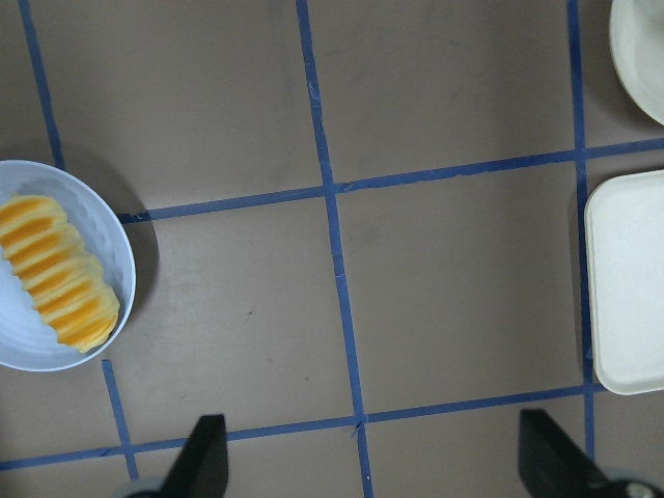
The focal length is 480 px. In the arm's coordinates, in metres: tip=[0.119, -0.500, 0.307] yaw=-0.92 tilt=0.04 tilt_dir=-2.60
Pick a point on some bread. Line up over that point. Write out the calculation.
Bread: at (57, 273)
Where the gripper would land: (348, 266)
Error right in the image ≈ -0.260 m
Error up in the image ≈ 0.004 m
Image right, in the arm's axes = (cos(yaw), sin(yaw)) = (cos(-0.92), sin(-0.92)) = (0.606, -0.796)
Image up, in the arm's axes = (-sin(yaw), cos(yaw)) = (0.796, 0.606)
Move = error right × image right + error up × image up = -0.260 × (0.606, -0.796) + 0.004 × (0.796, 0.606) = (-0.154, 0.209) m
Goal = tip + move = (0.119, -0.500) + (-0.154, 0.209) = (-0.035, -0.291) m
Length of the move = √((-0.154)² + 0.209²) = 0.260 m
Already lined up (within 0.02 m)? 0.260 ≥ 0.02, so no
